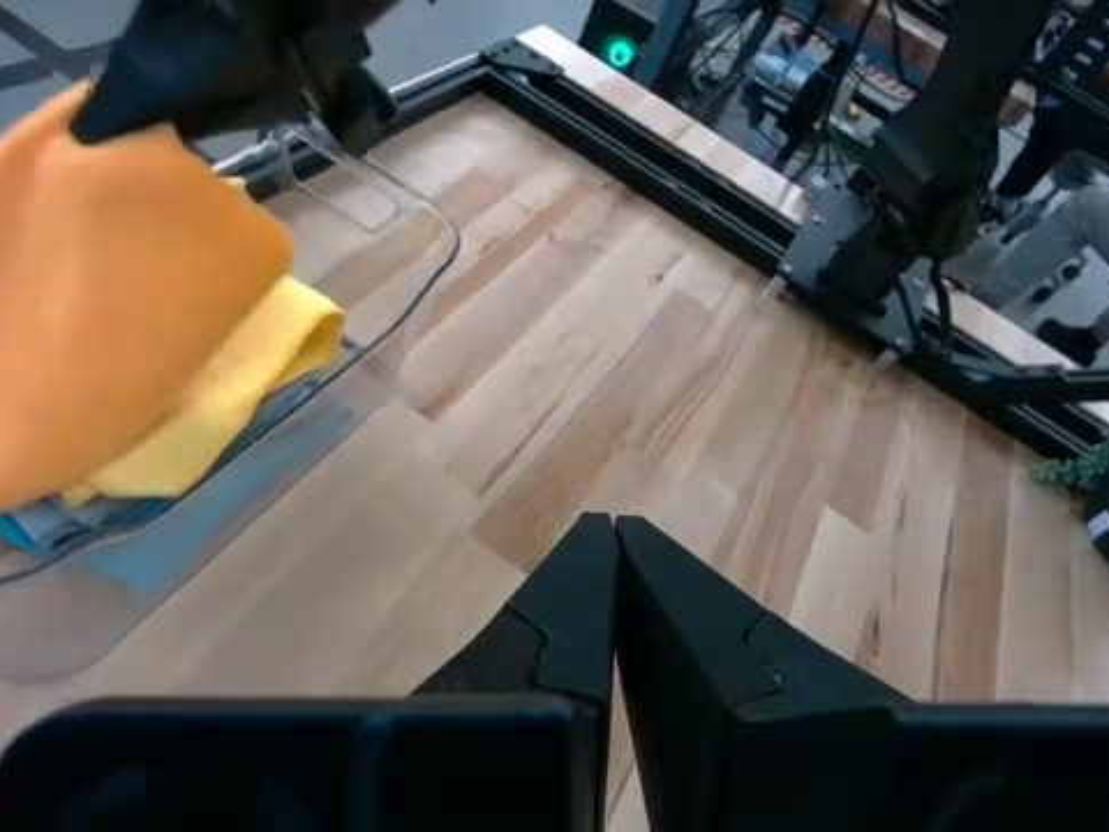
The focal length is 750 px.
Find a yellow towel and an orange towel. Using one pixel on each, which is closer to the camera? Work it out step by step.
Yellow towel: pixel (283, 345), depth ≈ 32.4 cm
Orange towel: pixel (40, 290), depth ≈ 25.5 cm
Compare the depths: 25.5 < 32.4
Answer: orange towel
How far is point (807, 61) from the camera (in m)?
2.67
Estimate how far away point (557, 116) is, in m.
0.65
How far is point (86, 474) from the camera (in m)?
0.29
